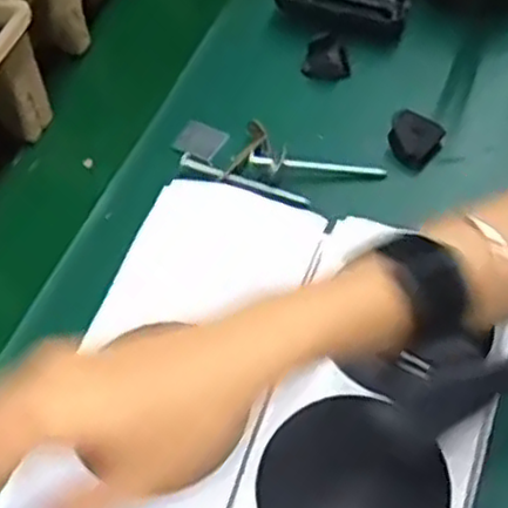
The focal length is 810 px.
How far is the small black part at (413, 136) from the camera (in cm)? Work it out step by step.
Edge pixels: (390, 126), (441, 148)
True span: about 4.1 cm
Span in pixels = sqrt((441 - 390)^2 + (148 - 126)^2) = 56 px
Distance = focal length * true span / span in pixels = 810 * 4.1 / 56 = 59.3 cm
